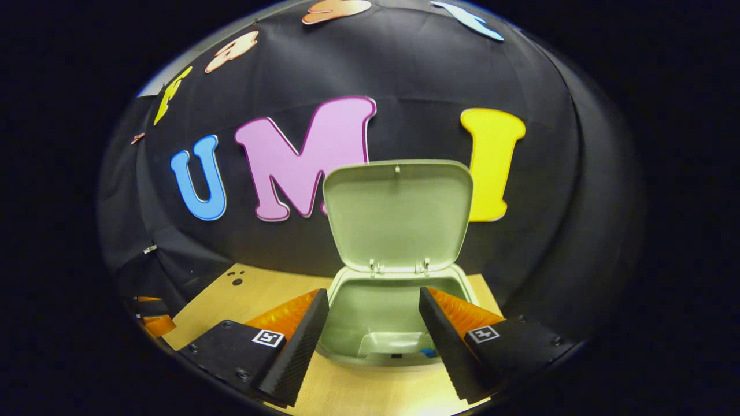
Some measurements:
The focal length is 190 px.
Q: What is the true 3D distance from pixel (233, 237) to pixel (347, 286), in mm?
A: around 516 mm
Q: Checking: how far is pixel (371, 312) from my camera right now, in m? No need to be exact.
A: around 0.35 m
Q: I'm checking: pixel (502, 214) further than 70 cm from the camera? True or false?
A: false
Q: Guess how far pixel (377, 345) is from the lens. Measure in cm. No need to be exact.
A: around 35 cm
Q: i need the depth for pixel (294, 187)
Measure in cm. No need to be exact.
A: around 40 cm
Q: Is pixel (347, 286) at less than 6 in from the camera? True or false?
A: false
